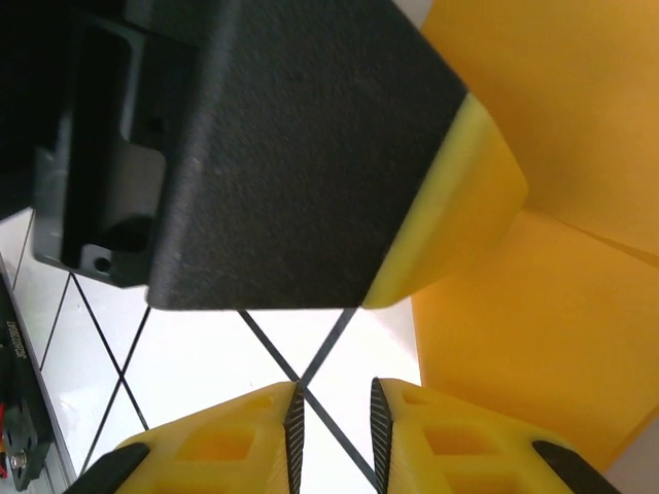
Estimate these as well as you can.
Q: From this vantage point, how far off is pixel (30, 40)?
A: ~5.0cm
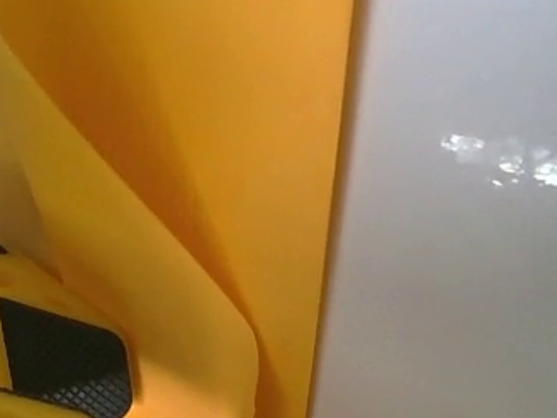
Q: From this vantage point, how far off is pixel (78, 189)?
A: ~10.7cm
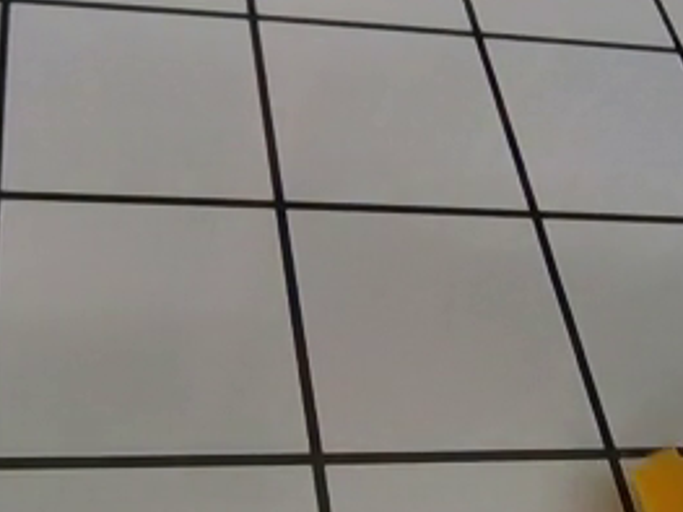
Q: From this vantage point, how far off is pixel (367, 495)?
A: ~31.0cm
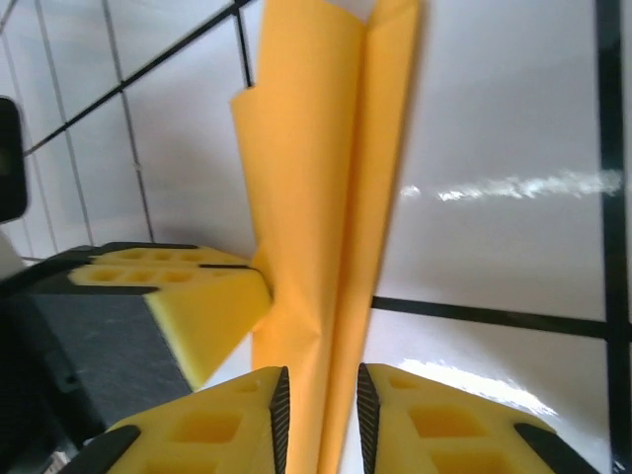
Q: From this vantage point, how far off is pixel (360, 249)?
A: ~11.4cm
